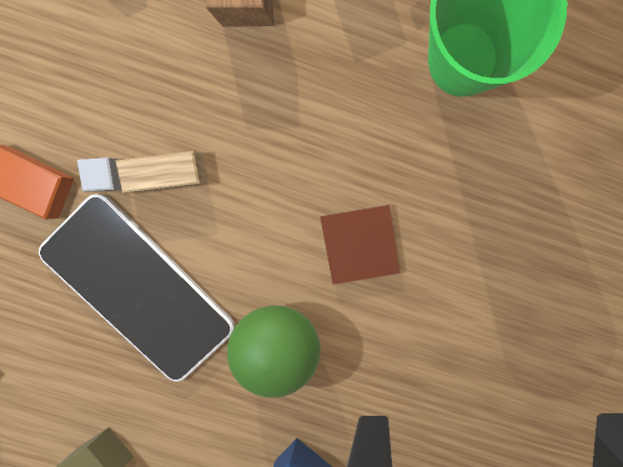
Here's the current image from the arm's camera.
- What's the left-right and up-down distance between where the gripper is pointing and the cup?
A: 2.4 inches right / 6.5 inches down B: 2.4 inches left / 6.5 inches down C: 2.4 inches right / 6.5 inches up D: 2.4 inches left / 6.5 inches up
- C
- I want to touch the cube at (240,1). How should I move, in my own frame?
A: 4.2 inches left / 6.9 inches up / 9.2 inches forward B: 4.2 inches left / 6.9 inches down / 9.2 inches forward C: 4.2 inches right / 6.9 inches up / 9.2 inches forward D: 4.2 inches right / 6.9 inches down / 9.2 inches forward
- A
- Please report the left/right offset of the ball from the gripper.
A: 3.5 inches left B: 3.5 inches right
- A
